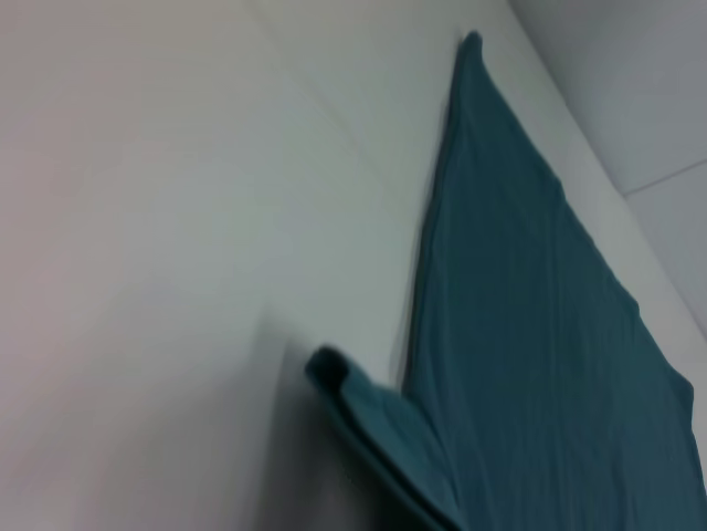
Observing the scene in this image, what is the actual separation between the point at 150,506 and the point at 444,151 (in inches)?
13.75

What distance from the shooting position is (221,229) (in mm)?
256

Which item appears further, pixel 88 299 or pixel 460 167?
pixel 460 167

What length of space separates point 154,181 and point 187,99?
0.049 m

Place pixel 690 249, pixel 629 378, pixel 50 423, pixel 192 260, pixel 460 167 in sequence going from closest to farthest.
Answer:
pixel 50 423, pixel 192 260, pixel 460 167, pixel 629 378, pixel 690 249

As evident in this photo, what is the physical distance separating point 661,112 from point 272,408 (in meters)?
0.846

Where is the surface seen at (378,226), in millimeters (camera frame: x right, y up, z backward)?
(17, 24, -360)

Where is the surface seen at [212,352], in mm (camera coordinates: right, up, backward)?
(-45, -28, -228)

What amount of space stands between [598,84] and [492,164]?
446 millimetres

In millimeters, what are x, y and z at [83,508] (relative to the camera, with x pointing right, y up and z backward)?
(-67, -60, -173)

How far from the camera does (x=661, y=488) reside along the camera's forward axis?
0.594 meters

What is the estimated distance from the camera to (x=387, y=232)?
366mm

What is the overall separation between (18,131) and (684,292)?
1103 mm

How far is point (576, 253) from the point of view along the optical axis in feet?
2.155

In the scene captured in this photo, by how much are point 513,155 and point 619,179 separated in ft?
1.493

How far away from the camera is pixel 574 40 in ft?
2.865

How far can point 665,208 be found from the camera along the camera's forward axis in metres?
1.003

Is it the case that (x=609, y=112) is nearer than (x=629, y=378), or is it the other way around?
(x=629, y=378)

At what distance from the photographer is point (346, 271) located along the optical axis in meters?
0.317

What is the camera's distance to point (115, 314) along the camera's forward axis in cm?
20.2

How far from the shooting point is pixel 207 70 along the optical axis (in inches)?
11.24

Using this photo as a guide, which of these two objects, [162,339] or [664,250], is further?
[664,250]

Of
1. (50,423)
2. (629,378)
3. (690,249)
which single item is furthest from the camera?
(690,249)
